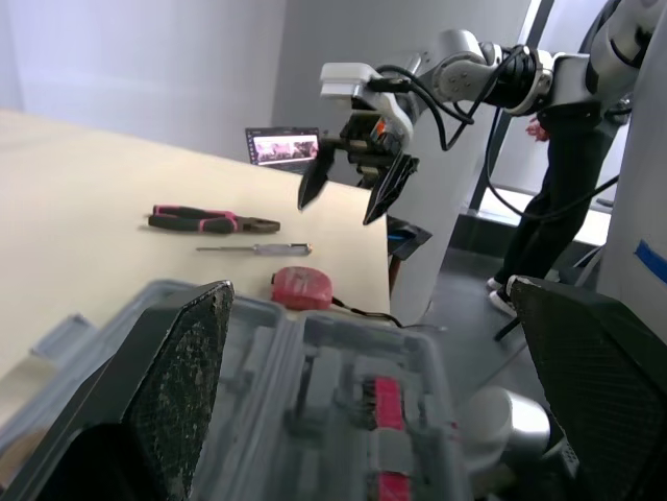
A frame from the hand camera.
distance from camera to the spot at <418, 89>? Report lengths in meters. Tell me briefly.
Its depth is about 0.375 meters.
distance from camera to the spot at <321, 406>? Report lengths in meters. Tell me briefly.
Its depth is about 0.257 meters.
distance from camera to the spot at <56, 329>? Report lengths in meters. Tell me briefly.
Its depth is about 0.266 meters.
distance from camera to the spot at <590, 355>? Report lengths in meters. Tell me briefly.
Its depth is about 0.072 meters.
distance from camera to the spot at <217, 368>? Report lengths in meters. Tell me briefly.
Its depth is about 0.091 meters.
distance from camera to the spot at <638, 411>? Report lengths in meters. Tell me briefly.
Its depth is about 0.061 meters.
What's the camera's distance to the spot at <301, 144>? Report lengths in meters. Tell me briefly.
It's 1.115 meters away.
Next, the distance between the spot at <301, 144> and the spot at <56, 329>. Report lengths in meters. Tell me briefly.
Approximately 0.919 meters.
